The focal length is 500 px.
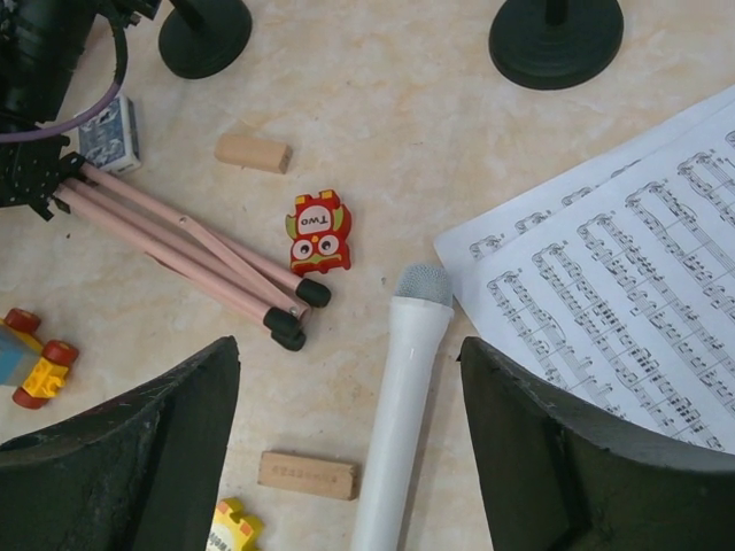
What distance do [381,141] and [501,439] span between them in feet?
1.244

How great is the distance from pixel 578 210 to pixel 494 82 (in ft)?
0.470

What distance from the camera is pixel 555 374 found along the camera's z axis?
35.6 cm

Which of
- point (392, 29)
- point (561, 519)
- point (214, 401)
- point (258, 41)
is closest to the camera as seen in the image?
point (561, 519)

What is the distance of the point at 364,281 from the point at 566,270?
159mm

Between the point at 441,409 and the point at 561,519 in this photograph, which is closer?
the point at 561,519

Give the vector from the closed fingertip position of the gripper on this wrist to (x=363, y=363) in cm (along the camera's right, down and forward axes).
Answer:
(0.2, 4.9, 24.8)

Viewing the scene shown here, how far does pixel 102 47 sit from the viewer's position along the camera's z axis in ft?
1.949

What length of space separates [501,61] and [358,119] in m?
0.136

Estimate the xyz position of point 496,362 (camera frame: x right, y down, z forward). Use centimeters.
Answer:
(3.1, 2.1, 11.9)

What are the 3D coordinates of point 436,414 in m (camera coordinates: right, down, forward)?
(0.052, 0.104, 0.370)

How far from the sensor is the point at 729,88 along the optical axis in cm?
38.5

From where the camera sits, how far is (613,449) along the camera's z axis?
70 mm

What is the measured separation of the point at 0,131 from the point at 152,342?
0.698 feet

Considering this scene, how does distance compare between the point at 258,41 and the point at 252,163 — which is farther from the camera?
the point at 258,41

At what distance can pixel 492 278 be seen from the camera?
388 millimetres

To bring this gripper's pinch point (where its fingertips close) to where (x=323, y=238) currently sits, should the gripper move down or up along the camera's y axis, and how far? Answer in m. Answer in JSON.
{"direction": "up", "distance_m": 0.053}

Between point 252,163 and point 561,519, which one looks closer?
point 561,519

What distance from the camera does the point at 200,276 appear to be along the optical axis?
1.428ft

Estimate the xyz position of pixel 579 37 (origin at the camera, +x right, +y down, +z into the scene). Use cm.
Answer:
(17.8, -20.0, 41.7)

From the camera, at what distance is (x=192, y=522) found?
106 mm

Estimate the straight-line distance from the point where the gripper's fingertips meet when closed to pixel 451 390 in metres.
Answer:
0.243

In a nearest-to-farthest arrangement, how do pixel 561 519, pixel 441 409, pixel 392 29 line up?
pixel 561 519 → pixel 441 409 → pixel 392 29

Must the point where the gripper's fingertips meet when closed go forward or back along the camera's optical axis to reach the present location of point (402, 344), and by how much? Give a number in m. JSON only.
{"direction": "forward", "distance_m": 0.206}

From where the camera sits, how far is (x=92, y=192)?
48.8cm

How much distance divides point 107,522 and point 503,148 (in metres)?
0.409

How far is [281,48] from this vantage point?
1.702 ft
